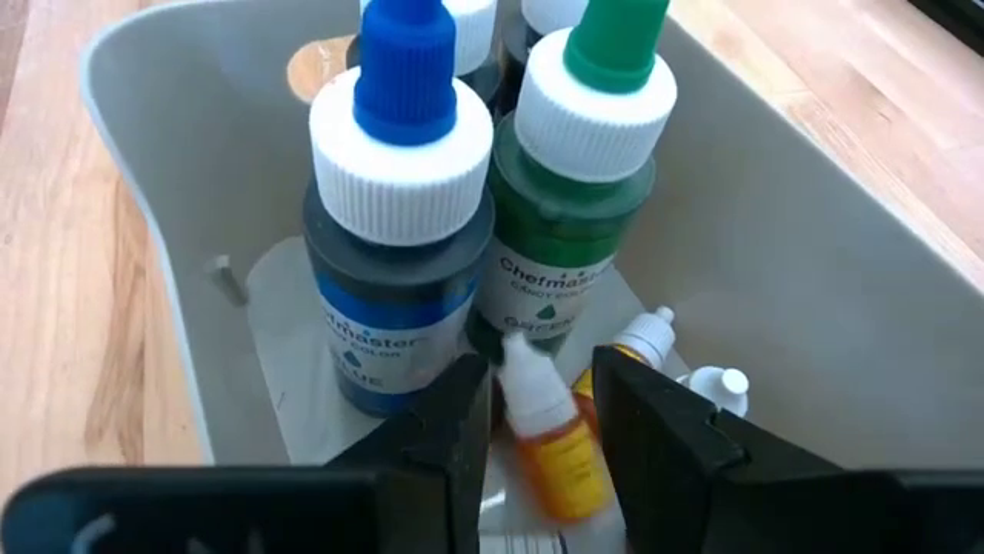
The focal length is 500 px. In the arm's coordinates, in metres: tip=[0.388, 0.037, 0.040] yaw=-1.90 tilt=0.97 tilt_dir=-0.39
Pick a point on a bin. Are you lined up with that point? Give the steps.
Bin: at (832, 263)
Where the gripper would land if it went straight down: (528, 398)
Offset right in the picture ≈ 0.067 m
Offset up in the picture ≈ 0.021 m
Picture right, in the arm's axes = (cos(yaw), sin(yaw)) = (cos(-1.90), sin(-1.90)) = (-0.323, -0.946)
Picture up, in the arm's axes = (-sin(yaw), cos(yaw)) = (0.946, -0.323)
Move = offset right · picture right + offset up · picture up = 0.067 · (-0.323, -0.946) + 0.021 · (0.946, -0.323) = (-0.002, -0.070) m
New position = tip + move = (0.388, 0.037) + (-0.002, -0.070) = (0.386, -0.033) m
Length of the move = √((-0.002)² + (-0.070)²) = 0.070 m
Lined up (within 0.02 m)? 0.070 ≥ 0.02, so no
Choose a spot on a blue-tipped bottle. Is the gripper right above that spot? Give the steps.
Blue-tipped bottle: at (391, 231)
Where the gripper would land if it went straight down: (528, 398)
Offset right in the picture ≈ -0.031 m
Offset up in the picture ≈ 0.004 m
Picture right, in the arm's axes = (cos(yaw), sin(yaw)) = (cos(-1.90), sin(-1.90)) = (-0.323, -0.946)
Picture up, in the arm's axes = (-sin(yaw), cos(yaw)) = (0.946, -0.323)
Move = offset right · picture right + offset up · picture up = -0.031 · (-0.323, -0.946) + 0.004 · (0.946, -0.323) = (0.014, 0.028) m
New position = tip + move = (0.388, 0.037) + (0.014, 0.028) = (0.402, 0.065) m
Length of the move = √(0.014² + 0.028²) = 0.031 m
Lined up (within 0.02 m)? 0.031 ≥ 0.02, so no
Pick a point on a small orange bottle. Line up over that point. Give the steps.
Small orange bottle: at (549, 423)
Where the gripper would land if it went straight down: (528, 398)
Offset right in the picture ≈ 0.005 m
Offset up in the picture ≈ -0.006 m
Picture right, in the arm's axes = (cos(yaw), sin(yaw)) = (cos(-1.90), sin(-1.90)) = (-0.323, -0.946)
Picture up, in the arm's axes = (-sin(yaw), cos(yaw)) = (0.946, -0.323)
Move = offset right · picture right + offset up · picture up = 0.005 · (-0.323, -0.946) + (-0.006) · (0.946, -0.323) = (-0.007, -0.003) m
New position = tip + move = (0.388, 0.037) + (-0.007, -0.003) = (0.381, 0.034) m
Length of the move = √((-0.007)² + (-0.003)²) = 0.008 m
Lined up to begin with (within 0.02 m)? 0.008 < 0.02, so yes
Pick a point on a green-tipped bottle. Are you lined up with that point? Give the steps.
Green-tipped bottle: at (577, 200)
Where the gripper would land if it went straight down: (528, 398)
Offset right in the picture ≈ 0.002 m
Offset up in the picture ≈ 0.021 m
Picture right, in the arm's axes = (cos(yaw), sin(yaw)) = (cos(-1.90), sin(-1.90)) = (-0.323, -0.946)
Picture up, in the arm's axes = (-sin(yaw), cos(yaw)) = (0.946, -0.323)
Move = offset right · picture right + offset up · picture up = 0.002 · (-0.323, -0.946) + 0.021 · (0.946, -0.323) = (0.019, -0.009) m
New position = tip + move = (0.388, 0.037) + (0.019, -0.009) = (0.407, 0.028) m
Length of the move = √(0.019² + (-0.009)²) = 0.021 m
Lined up (within 0.02 m)? 0.021 ≥ 0.02, so no
